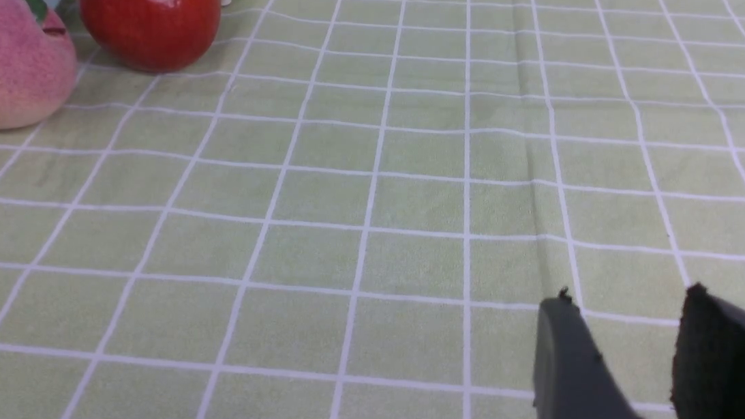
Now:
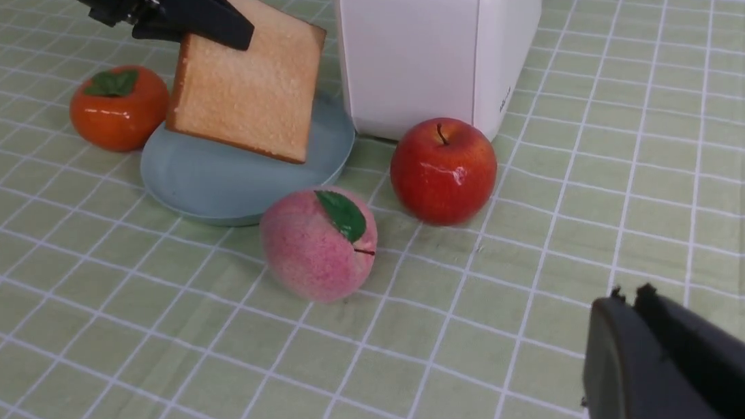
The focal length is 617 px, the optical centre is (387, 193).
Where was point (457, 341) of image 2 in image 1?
[205, 182]
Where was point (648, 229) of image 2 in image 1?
[423, 53]
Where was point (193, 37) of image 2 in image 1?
out of view
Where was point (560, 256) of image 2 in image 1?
[330, 86]
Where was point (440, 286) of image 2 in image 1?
[183, 131]
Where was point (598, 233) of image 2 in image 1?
[370, 61]
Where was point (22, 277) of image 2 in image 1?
out of view
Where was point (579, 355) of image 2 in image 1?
[355, 172]
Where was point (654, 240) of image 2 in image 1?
[430, 61]
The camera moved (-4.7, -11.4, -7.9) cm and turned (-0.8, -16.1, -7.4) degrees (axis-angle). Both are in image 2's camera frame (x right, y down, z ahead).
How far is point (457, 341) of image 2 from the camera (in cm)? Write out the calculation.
Same point in image 1: (205, 182)
Lens distortion: small
With the camera's turn undone = (205, 182) rotated by (0.8, 16.1, 7.4) degrees = (386, 162)
Shift in y = 162 - 341 = -179 px
Pixels from centre = 162 - 193 = -31 px
Depth = (focal length · move down - pixels from centre · move ahead) / shift = (617 · (-11.4) - (-31) · (-7.9)) / (-179) = (-7033.8 - 244.9) / (-179) = -7278.7 / (-179) = 40.7 cm
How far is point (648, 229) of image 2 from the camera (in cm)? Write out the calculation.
Same point in image 1: (423, 53)
Lens distortion: small
With the camera's turn undone = (423, 53) rotated by (0.8, 16.1, 7.4) degrees = (625, 53)
Shift in y = 53 - 229 = -176 px
Pixels from centre = 53 - 193 = -140 px
Depth = (focal length · move down - pixels from centre · move ahead) / shift = (617 · (-11.4) - (-140) · (-7.9)) / (-176) = (-7033.8 - 1106) / (-176) = -8139.8 / (-176) = 46.2 cm
